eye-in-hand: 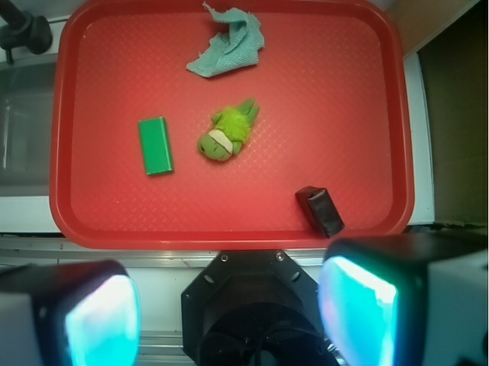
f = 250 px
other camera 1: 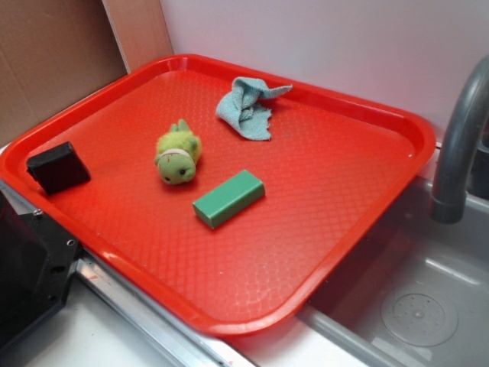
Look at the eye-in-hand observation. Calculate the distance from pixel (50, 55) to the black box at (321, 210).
Approximately 39.1 cm.
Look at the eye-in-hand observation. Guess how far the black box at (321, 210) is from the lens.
Approximately 25.8 cm.
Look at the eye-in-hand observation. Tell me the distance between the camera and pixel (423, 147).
Approximately 30.9 cm.
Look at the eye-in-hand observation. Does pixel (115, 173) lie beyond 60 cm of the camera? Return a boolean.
False
